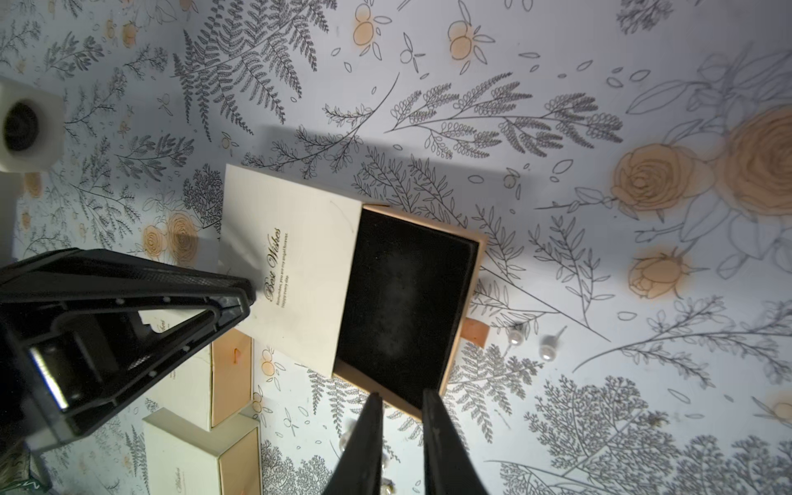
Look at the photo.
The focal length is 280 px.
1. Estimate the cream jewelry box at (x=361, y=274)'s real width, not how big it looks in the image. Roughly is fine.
The width of the cream jewelry box at (x=361, y=274) is 9 centimeters.
